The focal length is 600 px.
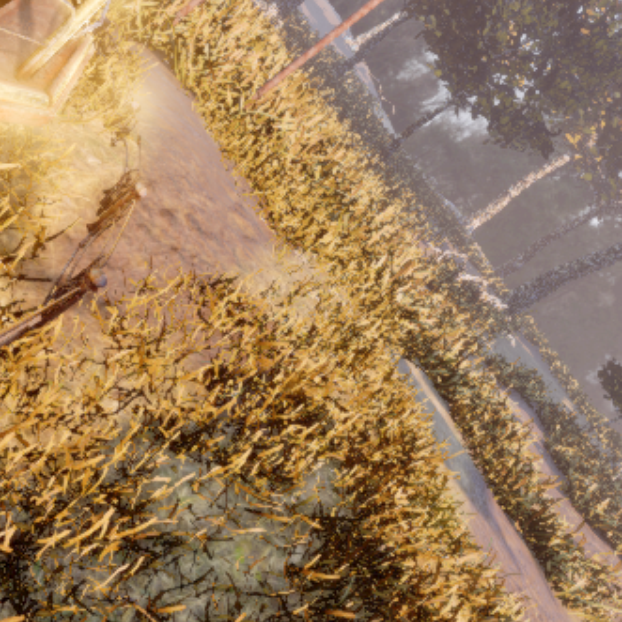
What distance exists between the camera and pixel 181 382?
18.6ft

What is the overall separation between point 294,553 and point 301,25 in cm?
5868

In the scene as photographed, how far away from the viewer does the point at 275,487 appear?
18.4ft

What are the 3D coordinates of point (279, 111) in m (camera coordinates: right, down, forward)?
(-0.79, -4.36, 13.23)

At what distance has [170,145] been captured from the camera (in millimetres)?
8325

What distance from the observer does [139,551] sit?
4.24m

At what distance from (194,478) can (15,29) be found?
13.0ft

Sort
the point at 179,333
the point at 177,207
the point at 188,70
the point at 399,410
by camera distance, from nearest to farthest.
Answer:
the point at 179,333 → the point at 177,207 → the point at 399,410 → the point at 188,70

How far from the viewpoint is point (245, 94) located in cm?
1168

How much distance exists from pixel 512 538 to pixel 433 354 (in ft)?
13.2

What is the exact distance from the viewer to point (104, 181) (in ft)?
21.7

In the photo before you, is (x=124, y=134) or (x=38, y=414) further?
(x=124, y=134)

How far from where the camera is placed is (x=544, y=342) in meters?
51.1

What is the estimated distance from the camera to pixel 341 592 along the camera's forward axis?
491cm

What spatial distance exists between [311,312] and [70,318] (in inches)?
147

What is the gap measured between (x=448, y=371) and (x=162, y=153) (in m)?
8.93

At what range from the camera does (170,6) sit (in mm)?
11395

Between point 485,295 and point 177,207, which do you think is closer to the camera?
point 177,207

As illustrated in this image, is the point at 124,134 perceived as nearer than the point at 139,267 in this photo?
No

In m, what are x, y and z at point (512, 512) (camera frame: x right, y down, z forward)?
(3.87, 4.03, 12.96)

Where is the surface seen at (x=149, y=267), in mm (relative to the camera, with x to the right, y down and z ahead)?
(-1734, -462, 6161)

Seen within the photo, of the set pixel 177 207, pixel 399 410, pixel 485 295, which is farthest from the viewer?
pixel 485 295

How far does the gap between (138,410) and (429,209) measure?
50.2m
